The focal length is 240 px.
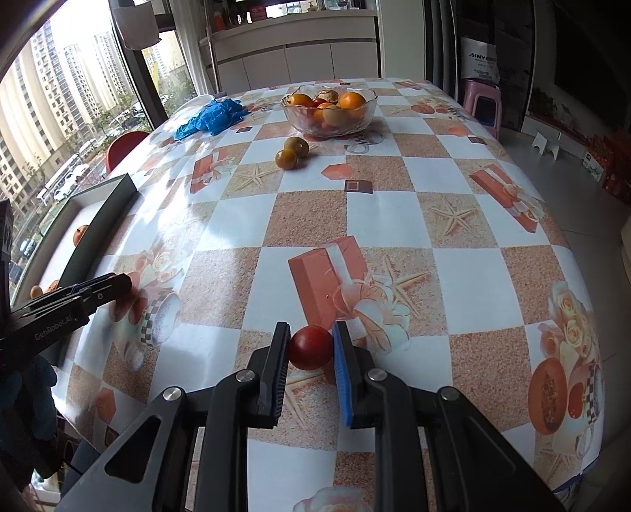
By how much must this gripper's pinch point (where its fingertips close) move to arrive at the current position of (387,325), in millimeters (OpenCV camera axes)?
(45, -3, 6)

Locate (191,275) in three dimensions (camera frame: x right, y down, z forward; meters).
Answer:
(-0.095, 0.005, 0.178)

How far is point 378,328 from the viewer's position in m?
0.14

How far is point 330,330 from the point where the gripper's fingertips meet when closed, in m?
0.01

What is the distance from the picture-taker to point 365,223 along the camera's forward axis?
0.18 metres

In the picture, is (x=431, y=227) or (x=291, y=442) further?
(x=431, y=227)

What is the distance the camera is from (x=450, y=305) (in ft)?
0.44

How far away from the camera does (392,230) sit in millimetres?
175

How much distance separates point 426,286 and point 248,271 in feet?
0.40

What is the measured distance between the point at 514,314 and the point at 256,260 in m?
0.19

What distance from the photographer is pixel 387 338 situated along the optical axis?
13.1 centimetres

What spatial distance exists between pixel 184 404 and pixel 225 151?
0.32m

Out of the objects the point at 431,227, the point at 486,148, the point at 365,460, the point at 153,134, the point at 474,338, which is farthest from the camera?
the point at 153,134

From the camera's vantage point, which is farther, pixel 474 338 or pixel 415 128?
pixel 415 128

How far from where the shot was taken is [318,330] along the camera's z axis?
0.365 ft

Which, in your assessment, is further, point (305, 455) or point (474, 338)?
point (474, 338)

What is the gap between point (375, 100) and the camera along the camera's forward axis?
0.773ft

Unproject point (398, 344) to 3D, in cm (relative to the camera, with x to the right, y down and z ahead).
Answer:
(5.1, 4.3, 12.8)

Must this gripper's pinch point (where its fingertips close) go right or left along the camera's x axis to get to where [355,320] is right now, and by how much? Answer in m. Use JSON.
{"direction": "right", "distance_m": 0.026}

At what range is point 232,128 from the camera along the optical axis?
13.80 inches

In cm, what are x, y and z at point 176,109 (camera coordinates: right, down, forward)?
(-90.7, -108.9, 120.2)

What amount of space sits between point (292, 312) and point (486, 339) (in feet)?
0.41

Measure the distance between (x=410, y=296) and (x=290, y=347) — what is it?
8.3cm

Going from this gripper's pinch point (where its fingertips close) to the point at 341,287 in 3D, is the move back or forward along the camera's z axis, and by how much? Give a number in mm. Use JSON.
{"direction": "forward", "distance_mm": 25}

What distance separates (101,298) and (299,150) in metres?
0.24

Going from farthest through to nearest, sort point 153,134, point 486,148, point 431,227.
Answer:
point 153,134 > point 486,148 > point 431,227

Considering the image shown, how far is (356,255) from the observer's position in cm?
16.7
